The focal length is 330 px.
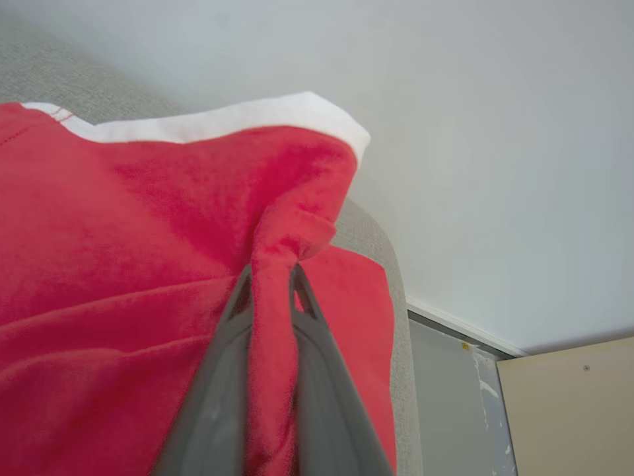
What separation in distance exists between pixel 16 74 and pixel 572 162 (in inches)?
20.74

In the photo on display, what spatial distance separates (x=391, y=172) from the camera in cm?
42.8

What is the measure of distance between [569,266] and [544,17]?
1.315 ft

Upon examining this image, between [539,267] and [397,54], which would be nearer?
[397,54]

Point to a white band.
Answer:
(230, 122)

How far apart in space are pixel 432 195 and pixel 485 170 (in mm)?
66

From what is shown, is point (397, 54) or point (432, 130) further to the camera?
point (432, 130)

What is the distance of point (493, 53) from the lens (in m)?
0.324

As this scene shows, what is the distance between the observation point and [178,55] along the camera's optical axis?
32.9cm

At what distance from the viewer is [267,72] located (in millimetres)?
340

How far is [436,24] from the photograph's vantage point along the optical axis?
1.008 feet

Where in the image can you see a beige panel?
(607, 402)

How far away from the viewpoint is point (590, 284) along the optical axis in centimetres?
57.7

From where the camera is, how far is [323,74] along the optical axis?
342 millimetres

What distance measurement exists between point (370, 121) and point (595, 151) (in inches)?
10.09

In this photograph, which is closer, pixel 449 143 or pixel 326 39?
pixel 326 39

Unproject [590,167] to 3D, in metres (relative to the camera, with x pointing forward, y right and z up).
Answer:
(0.408, 0.320, 0.082)

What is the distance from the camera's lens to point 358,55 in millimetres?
328

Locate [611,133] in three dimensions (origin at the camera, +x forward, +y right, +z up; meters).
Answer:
(0.373, 0.316, 0.112)
